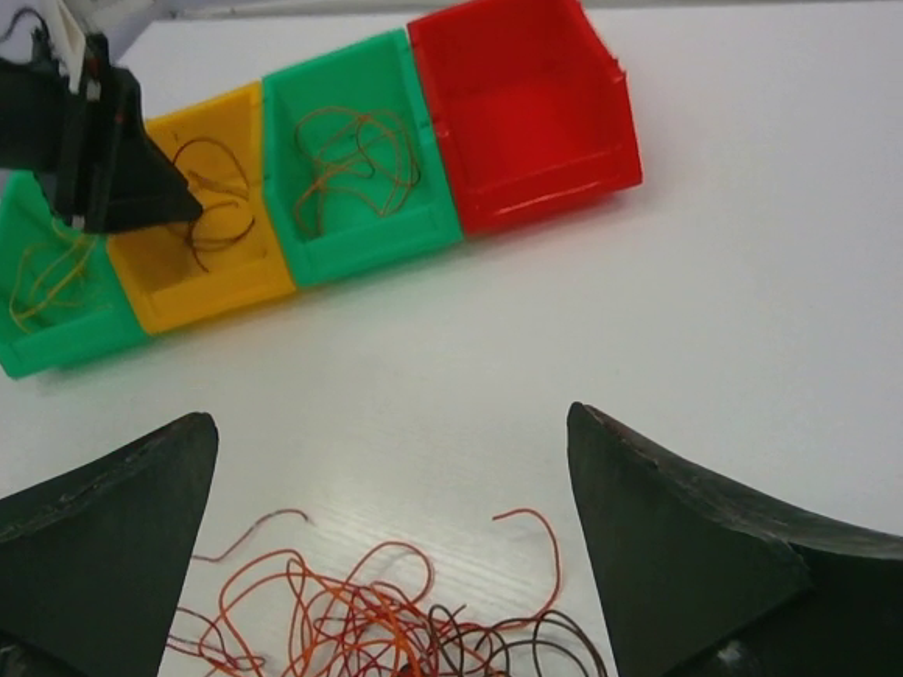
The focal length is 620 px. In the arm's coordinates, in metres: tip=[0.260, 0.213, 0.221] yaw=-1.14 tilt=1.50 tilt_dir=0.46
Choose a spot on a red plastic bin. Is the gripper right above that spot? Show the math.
Red plastic bin: at (527, 94)
Going straight down, the gripper lands at: (523, 605)
Error right in the image: about 0.049 m
Error up in the image: about 0.380 m
Image right, in the arm's axes = (cos(yaw), sin(yaw)) = (cos(-1.14), sin(-1.14)) = (0.418, -0.909)
Image up, in the arm's axes = (-sin(yaw), cos(yaw)) = (0.909, 0.418)
Move = error right * image right + error up * image up = 0.049 * (0.418, -0.909) + 0.380 * (0.909, 0.418) = (0.366, 0.114) m
Target = tip + move = (0.260, 0.213) + (0.366, 0.114) = (0.626, 0.327) m
Length of the move = sqrt(0.366^2 + 0.114^2) = 0.383 m
Lined up (within 0.02 m)? 0.383 >= 0.02, so no
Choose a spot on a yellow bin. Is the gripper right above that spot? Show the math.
Yellow bin: at (178, 291)
Going straight down, the gripper lands at: (523, 605)
Error right in the image: about -0.213 m
Error up in the image: about 0.214 m
Image right, in the arm's axes = (cos(yaw), sin(yaw)) = (cos(-1.14), sin(-1.14)) = (0.418, -0.909)
Image up, in the arm's axes = (-sin(yaw), cos(yaw)) = (0.909, 0.418)
Move = error right * image right + error up * image up = -0.213 * (0.418, -0.909) + 0.214 * (0.909, 0.418) = (0.105, 0.283) m
Target = tip + move = (0.260, 0.213) + (0.105, 0.283) = (0.365, 0.496) m
Length of the move = sqrt(0.105^2 + 0.283^2) = 0.302 m
Lined up (within 0.02 m)? 0.302 >= 0.02, so no
